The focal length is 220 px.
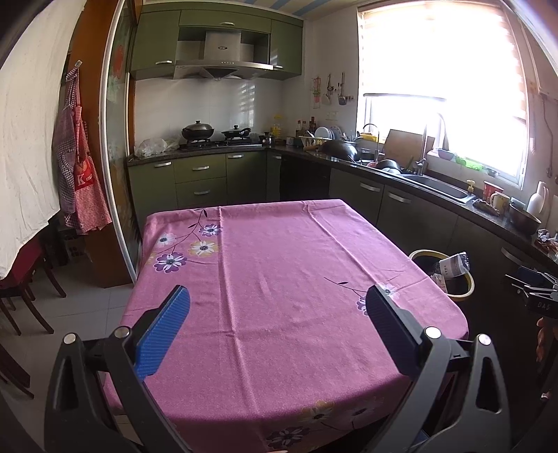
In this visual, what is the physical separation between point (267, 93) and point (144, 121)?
1.41 metres

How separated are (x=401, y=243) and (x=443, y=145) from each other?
0.60 metres

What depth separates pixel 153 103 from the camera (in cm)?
162.7

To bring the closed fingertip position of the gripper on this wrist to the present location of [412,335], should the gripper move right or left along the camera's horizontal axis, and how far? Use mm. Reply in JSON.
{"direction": "right", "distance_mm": 53}

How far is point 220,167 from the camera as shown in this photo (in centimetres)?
179.1

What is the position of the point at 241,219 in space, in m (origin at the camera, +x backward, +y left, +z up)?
(-0.602, 0.102, 0.027)

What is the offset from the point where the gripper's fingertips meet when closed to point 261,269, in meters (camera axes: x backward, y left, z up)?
(-0.273, 0.031, -0.044)

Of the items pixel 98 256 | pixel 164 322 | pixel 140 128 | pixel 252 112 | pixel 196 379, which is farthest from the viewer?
pixel 252 112

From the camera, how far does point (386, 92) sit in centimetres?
130.2

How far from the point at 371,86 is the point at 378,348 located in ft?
6.23

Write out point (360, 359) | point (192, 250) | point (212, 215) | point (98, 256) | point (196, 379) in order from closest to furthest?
point (196, 379) → point (360, 359) → point (192, 250) → point (212, 215) → point (98, 256)

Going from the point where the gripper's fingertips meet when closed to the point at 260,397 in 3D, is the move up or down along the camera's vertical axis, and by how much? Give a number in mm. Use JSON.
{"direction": "down", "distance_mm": 155}

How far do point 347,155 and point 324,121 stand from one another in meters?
0.86

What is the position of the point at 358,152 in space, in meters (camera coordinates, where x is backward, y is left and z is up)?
(-1.473, -0.616, 0.576)

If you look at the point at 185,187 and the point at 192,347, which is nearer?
the point at 192,347

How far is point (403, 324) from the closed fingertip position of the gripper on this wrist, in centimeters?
8.0

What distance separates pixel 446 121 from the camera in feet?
2.64

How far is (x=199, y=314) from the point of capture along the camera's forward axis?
0.961 ft

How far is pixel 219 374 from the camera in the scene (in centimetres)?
20.9

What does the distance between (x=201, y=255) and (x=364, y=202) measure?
920 mm

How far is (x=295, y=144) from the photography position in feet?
6.68

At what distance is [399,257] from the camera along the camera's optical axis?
17.53 inches

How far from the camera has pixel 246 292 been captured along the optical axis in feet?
1.14

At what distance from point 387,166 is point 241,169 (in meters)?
1.26

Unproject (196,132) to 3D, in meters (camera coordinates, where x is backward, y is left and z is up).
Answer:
(-1.724, 0.739, 0.876)

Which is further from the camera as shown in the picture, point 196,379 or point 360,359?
point 360,359

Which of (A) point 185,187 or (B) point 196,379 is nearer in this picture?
(B) point 196,379
